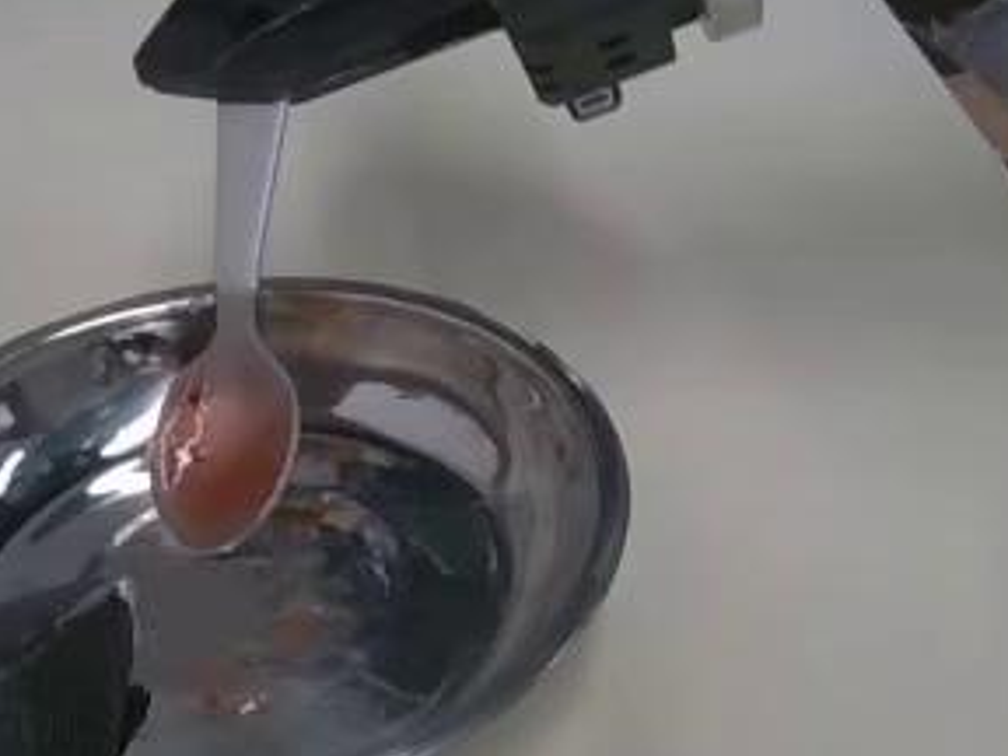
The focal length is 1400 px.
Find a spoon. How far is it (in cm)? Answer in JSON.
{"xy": [229, 428], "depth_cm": 25.1}
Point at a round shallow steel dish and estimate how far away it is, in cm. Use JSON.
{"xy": [439, 551], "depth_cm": 24.7}
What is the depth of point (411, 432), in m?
0.26
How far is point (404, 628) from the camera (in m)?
0.24
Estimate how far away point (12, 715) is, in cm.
7.7
